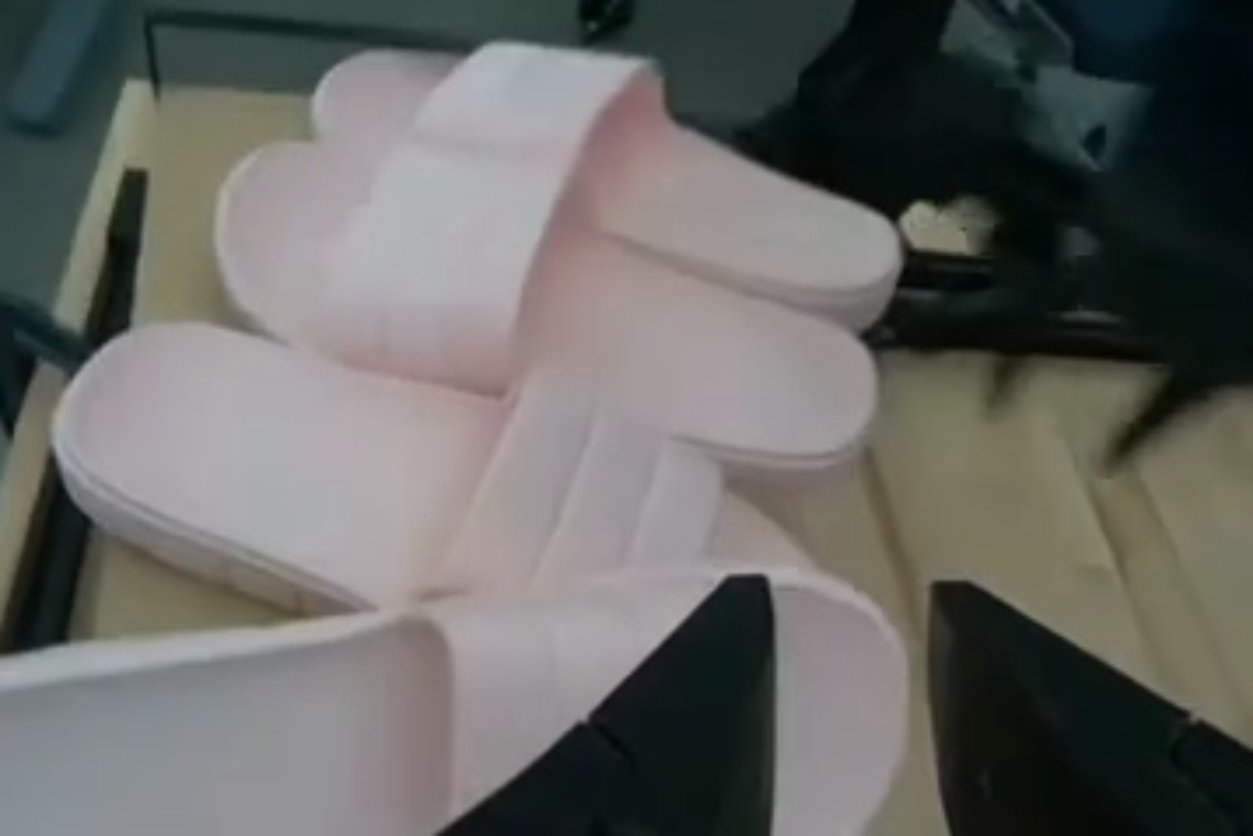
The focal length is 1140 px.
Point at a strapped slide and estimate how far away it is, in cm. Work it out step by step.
Location: (736, 225)
Endpoints: (354, 56), (898, 249)
Span in the image = √((898 - 354)² + (249 - 56)²) = 577 px
Real span ≈ 24.3 cm
Distance = focal length · real span / span in the image = 1140 · 24.3 / 577 = 48.0 cm
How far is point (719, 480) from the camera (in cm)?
38.3
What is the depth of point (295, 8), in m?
2.16
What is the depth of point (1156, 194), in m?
0.29
